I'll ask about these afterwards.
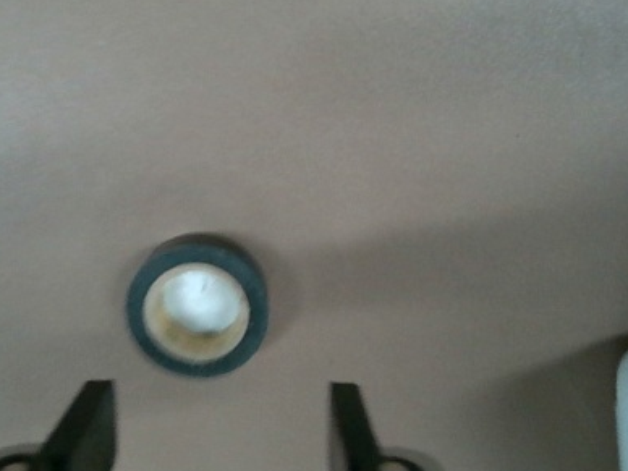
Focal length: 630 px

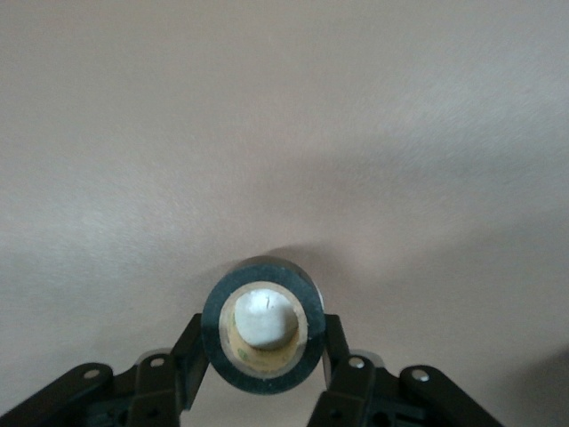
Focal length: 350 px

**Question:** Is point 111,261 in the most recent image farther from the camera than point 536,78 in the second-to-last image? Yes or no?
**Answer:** No.

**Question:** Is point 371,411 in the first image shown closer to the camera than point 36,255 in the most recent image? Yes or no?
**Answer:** No.

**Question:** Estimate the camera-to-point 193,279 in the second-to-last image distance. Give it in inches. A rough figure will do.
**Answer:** 9 in.

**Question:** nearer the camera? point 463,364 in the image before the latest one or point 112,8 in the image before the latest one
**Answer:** Point 112,8 in the image before the latest one.

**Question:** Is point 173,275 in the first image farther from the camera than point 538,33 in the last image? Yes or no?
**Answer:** Yes.

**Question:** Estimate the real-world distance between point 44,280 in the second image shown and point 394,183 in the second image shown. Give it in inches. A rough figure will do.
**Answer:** 7 in.

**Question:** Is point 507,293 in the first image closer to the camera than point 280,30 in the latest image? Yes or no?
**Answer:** No.

